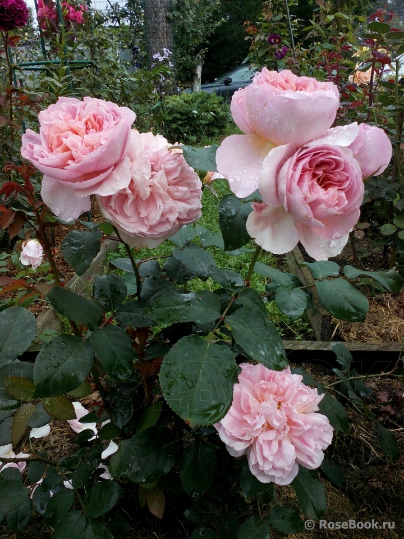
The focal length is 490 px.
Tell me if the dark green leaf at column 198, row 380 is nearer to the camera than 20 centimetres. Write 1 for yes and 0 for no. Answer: 0
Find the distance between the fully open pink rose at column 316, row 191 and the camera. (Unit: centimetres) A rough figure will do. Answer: 40
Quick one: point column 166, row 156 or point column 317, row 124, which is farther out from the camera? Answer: point column 166, row 156
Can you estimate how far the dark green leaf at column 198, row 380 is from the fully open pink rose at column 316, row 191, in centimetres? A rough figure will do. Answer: 18
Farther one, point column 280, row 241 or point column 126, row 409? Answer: point column 126, row 409
